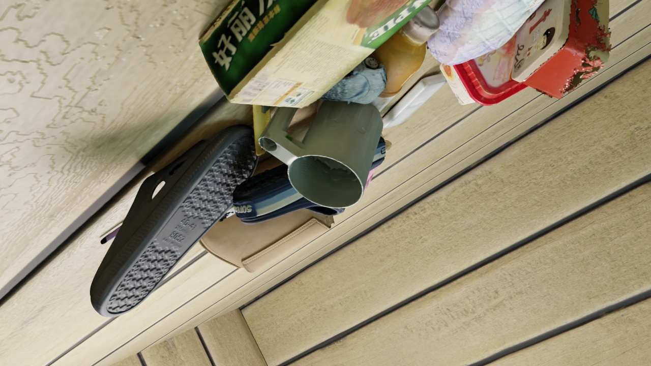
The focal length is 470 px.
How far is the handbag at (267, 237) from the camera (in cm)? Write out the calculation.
Edges: (201, 238), (330, 227)
True size parallel to the image plane ≈ 20.3 cm
Apparent size = √((330 − 201)² + (238 − 227)²) = 129 px
Distance from the camera = focal length × true size ÷ apparent size = 470 × 20.3 ÷ 129 = 74.0 cm
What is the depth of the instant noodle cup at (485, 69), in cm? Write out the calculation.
Edges: (440, 70), (515, 40)
True size parallel to the image plane ≈ 11.5 cm
Apparent size = √((515 − 440)² + (70 − 40)²) = 81 px
Distance from the camera = focal length × true size ÷ apparent size = 470 × 11.5 ÷ 81 = 66.7 cm
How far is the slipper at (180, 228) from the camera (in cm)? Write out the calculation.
Edges: (250, 127), (90, 301)
True size parallel to the image plane ≈ 27.4 cm
Apparent size = √((250 − 90)² + (301 − 127)²) = 236 px
Distance from the camera = focal length × true size ÷ apparent size = 470 × 27.4 ÷ 236 = 54.6 cm
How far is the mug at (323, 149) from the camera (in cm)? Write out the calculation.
Edges: (258, 143), (378, 143)
True size parallel to the image plane ≈ 13.1 cm
Apparent size = 378 − 258 = 120 px
Distance from the camera = focal length × true size ÷ apparent size = 470 × 13.1 ÷ 120 = 51.3 cm
